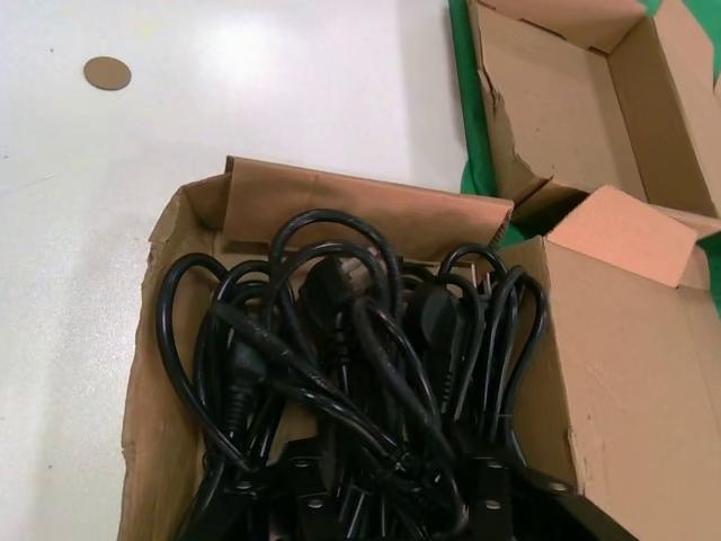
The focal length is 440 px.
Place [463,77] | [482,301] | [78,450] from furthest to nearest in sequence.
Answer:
[463,77] > [482,301] > [78,450]

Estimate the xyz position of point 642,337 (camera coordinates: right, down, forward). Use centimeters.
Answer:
(20.5, 4.7, 32.1)

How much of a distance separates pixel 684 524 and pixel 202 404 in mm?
304

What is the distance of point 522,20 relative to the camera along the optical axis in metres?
0.435

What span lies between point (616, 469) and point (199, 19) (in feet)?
1.327

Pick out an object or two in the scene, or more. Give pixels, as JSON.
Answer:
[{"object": "cords", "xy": [337, 327]}]

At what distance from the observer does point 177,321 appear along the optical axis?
8.33 inches

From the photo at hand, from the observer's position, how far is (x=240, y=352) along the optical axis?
0.212 metres

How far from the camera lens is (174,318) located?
0.687ft

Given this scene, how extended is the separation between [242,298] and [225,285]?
0.011 m

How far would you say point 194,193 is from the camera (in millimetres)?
221

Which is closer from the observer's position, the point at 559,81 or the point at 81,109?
the point at 81,109

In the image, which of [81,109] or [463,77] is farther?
[463,77]

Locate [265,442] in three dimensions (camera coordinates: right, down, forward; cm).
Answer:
(-4.7, 8.1, 21.2)

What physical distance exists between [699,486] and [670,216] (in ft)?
0.620

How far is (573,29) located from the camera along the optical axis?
44.4 cm

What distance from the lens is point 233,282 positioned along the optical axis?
0.231 m

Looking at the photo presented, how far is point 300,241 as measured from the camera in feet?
0.851
